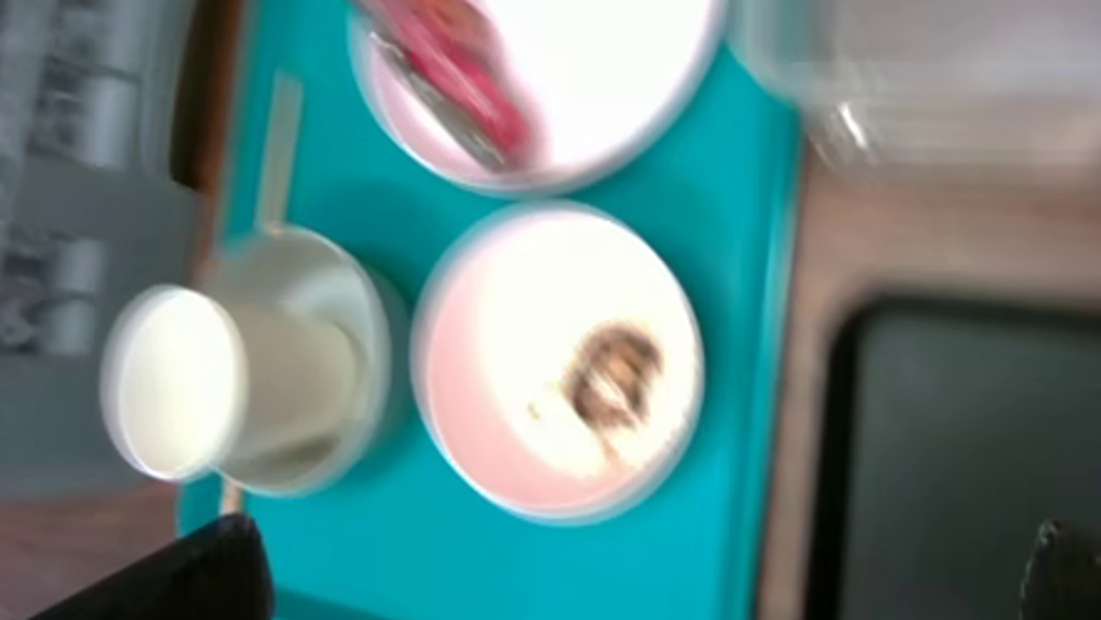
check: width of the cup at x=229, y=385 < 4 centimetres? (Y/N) N.
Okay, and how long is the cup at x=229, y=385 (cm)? 10.4 centimetres.
